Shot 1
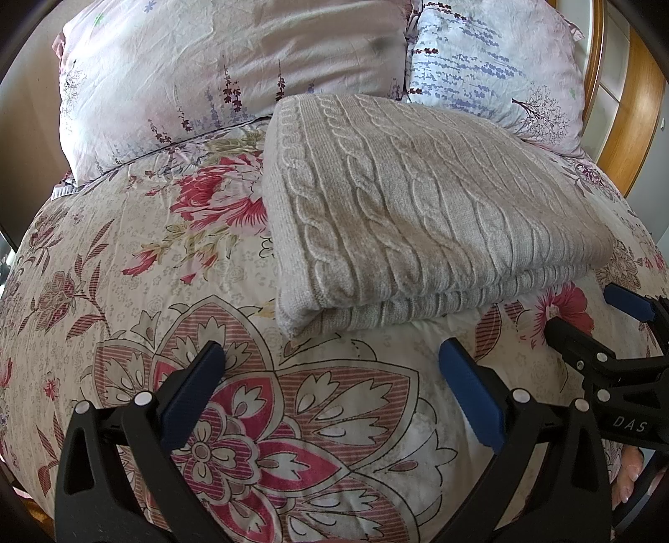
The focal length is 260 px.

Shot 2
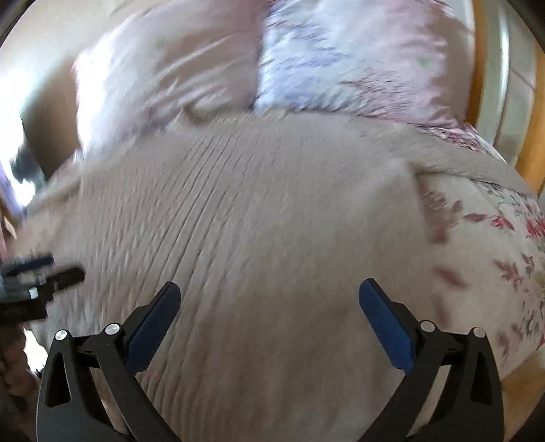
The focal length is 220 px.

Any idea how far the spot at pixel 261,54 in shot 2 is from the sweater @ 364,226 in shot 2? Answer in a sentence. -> That's roughly 38.4 cm.
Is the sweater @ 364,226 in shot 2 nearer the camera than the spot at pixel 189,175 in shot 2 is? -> Yes.
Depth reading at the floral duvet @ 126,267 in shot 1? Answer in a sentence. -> Its depth is about 14.7 cm.
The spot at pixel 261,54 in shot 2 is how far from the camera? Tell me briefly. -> 32.8 cm, roughly.
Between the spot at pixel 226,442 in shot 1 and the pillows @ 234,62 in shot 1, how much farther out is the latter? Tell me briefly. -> Roughly 10.6 cm.
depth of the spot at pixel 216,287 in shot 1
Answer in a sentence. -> The depth is 13.4 cm.
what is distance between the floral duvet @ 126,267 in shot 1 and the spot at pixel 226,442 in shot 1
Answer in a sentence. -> I'd say 14.6 cm.
